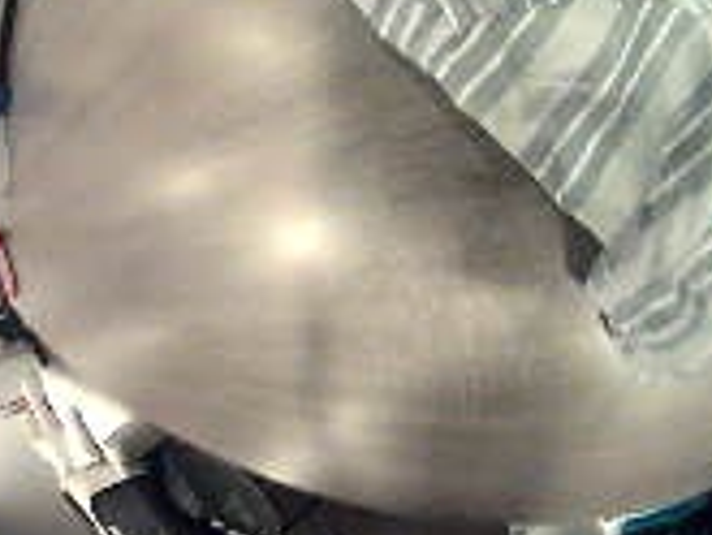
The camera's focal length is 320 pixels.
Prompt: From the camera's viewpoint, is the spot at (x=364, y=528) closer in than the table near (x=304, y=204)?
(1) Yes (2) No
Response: 2

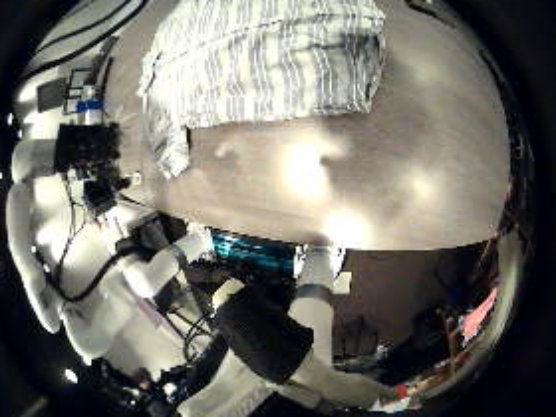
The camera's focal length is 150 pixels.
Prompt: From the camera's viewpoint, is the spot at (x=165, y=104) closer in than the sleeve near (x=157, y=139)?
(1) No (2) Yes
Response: 2

